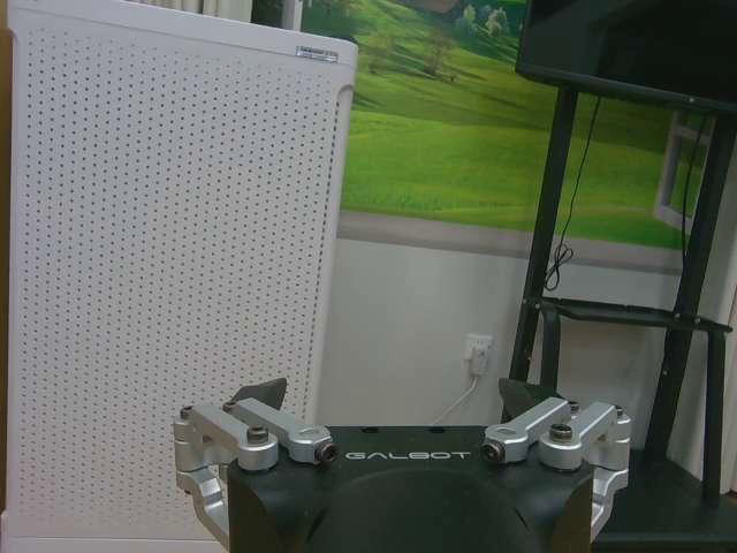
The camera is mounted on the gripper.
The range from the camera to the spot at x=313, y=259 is 32.3 in.
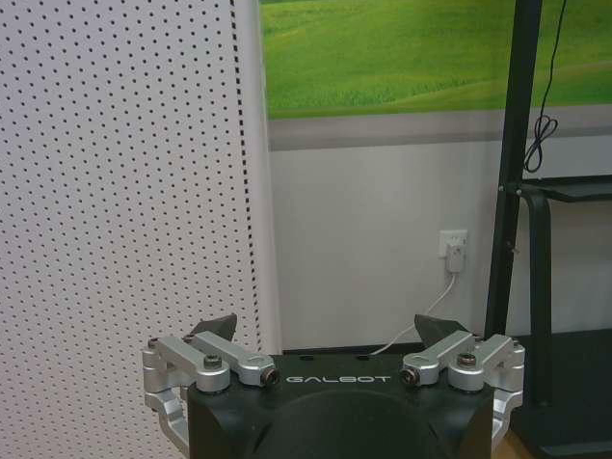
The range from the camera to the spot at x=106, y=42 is 19.7 in.
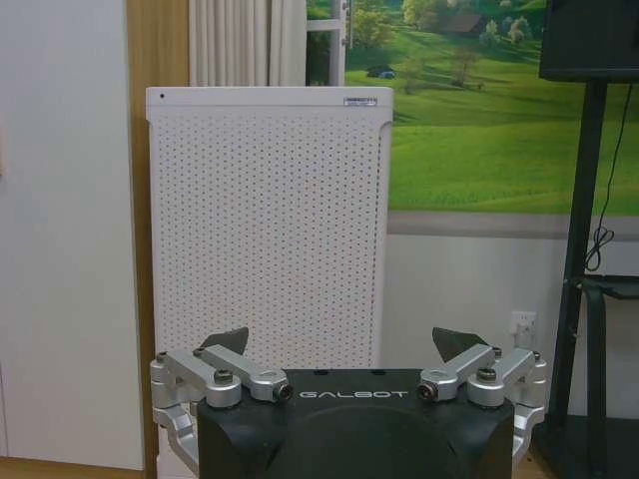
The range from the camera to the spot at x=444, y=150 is 51.4 in.
